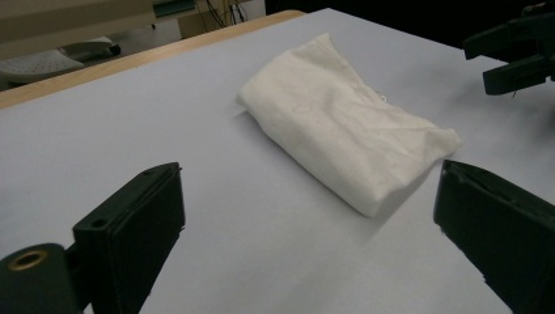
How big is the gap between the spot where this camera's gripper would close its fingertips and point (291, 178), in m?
0.126

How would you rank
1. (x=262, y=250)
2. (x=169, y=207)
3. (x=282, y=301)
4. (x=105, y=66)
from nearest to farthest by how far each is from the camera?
(x=169, y=207) < (x=282, y=301) < (x=262, y=250) < (x=105, y=66)

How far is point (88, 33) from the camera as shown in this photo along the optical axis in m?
1.180

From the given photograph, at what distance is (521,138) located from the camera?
0.279 metres

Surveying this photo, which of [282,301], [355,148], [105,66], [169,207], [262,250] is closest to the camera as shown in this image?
[169,207]

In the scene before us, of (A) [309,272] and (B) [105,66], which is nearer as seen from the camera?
(A) [309,272]

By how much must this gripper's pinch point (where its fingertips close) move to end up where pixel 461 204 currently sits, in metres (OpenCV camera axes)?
(0.041, 0.007, -0.034)

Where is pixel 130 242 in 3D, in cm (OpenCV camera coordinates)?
(-3.3, 2.0, 6.4)

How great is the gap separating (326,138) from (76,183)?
208 mm

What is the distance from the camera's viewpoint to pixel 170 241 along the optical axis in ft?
0.276

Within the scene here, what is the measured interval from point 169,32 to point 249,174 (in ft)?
7.073

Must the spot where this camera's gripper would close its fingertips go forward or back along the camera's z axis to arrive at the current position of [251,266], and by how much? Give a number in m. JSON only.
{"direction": "forward", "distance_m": 0.070}

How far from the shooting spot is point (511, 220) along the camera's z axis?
6.6 centimetres

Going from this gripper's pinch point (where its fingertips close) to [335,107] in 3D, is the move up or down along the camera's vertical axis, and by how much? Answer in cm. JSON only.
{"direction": "up", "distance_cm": 5.2}

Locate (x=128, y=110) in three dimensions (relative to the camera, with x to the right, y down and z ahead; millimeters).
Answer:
(-162, -50, 310)

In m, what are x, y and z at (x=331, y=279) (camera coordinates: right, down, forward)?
(0.035, 0.077, 0.177)

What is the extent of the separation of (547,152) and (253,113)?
0.278 meters

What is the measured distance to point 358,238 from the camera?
19.7cm

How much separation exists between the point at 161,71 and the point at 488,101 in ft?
1.333

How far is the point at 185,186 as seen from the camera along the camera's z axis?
0.231 m

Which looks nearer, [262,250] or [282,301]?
[282,301]

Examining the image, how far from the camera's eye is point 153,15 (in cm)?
131.1

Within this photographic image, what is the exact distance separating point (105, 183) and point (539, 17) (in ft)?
1.369

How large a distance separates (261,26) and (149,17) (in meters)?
1.019

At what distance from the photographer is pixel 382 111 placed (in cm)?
26.9

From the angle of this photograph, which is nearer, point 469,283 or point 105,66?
point 469,283

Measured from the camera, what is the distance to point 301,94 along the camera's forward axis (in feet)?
0.865
